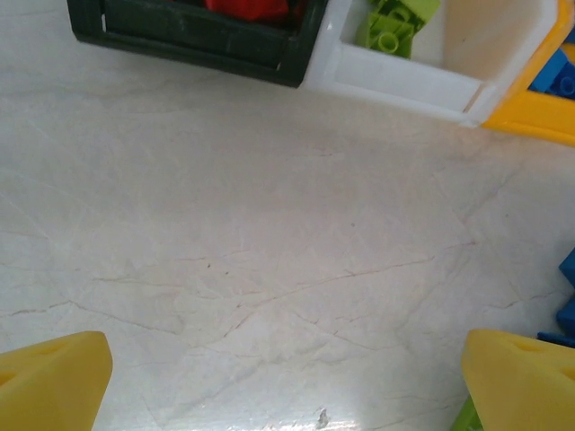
If the wrist turned the camera away from the black bin at pixel (182, 31), would it be turning left or right? right
After exchanging the two side halves of this picture, would the right half contain the blue lego at pixel (558, 62)? no
Moving sideways, through which edge could the blue lego at pixel (558, 62) leave the frame only after the longer trip: right or left? left
